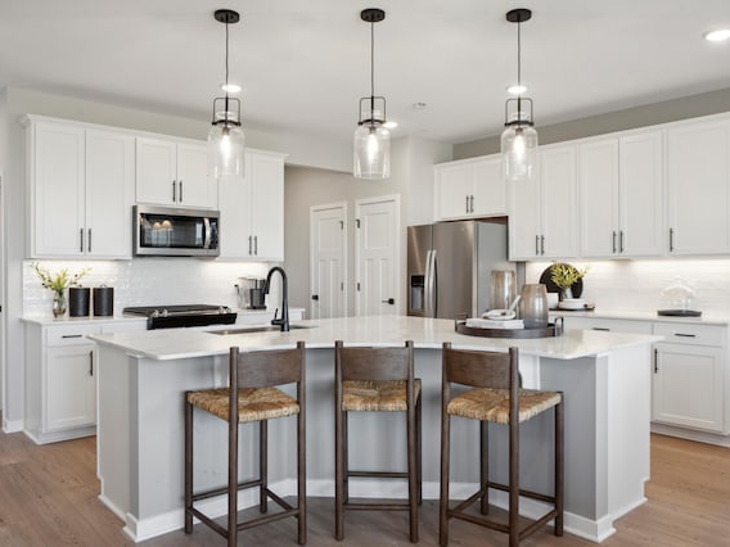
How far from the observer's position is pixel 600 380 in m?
2.83

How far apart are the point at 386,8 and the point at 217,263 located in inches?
129

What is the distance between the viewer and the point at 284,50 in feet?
13.0

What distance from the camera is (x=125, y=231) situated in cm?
508

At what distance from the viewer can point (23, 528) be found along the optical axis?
2.98 metres

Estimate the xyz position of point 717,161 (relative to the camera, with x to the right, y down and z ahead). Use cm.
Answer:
(265, -85, 458)

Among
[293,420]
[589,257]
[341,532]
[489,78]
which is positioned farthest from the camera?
[589,257]

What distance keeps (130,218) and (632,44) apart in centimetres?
397

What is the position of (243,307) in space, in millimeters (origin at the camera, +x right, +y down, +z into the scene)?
(-1178, 331, 5954)

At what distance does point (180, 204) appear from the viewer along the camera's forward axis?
5.37 meters

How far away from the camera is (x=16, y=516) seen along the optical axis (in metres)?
3.12

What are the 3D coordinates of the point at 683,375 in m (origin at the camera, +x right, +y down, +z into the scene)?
(2.37, 0.76, 4.53)

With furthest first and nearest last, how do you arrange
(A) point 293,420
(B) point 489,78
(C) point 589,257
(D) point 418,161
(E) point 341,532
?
(D) point 418,161, (C) point 589,257, (B) point 489,78, (A) point 293,420, (E) point 341,532

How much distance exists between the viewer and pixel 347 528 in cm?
293

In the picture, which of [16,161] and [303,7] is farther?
[16,161]

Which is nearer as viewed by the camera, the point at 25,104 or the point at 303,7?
the point at 303,7

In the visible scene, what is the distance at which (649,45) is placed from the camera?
3874 mm

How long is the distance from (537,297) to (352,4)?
187 cm

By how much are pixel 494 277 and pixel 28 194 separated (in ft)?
11.6

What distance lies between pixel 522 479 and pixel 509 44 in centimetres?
261

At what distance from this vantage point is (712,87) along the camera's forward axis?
4.75 meters

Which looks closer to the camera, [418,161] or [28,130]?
[28,130]

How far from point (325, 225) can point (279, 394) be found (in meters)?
4.71
